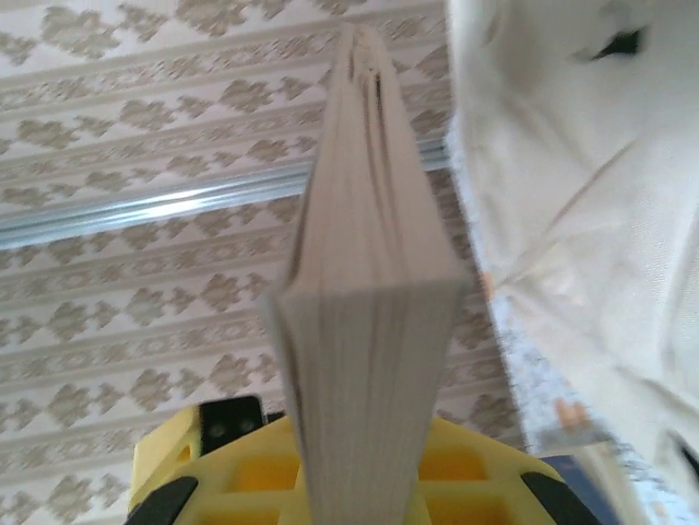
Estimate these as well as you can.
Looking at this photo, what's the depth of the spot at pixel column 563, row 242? Approximately 30.7 cm.
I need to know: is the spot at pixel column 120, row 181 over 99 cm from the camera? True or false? False.
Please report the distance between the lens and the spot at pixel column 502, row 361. Approximately 69.9 cm.
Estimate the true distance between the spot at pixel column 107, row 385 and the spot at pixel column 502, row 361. Approximately 65.7 cm.
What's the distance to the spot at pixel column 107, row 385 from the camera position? Approximately 70.5 cm.
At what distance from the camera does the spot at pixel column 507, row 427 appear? Approximately 67.3 cm.
